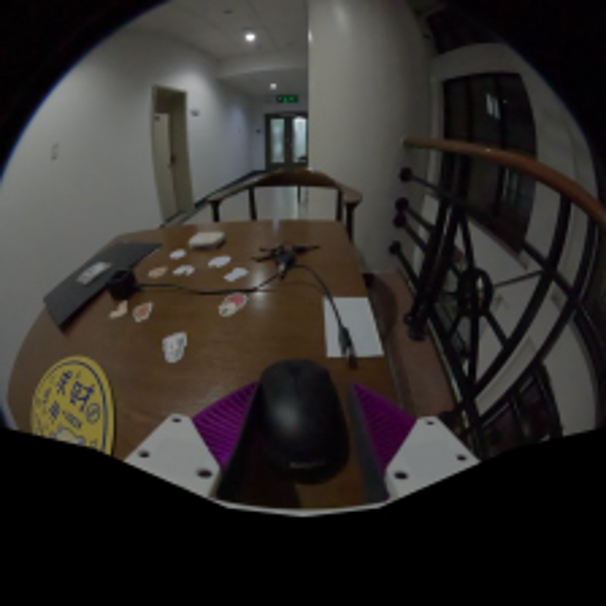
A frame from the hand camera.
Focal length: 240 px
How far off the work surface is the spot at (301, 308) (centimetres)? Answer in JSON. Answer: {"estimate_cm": 0.0}
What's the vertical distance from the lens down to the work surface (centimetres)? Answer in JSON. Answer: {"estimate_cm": 18.6}
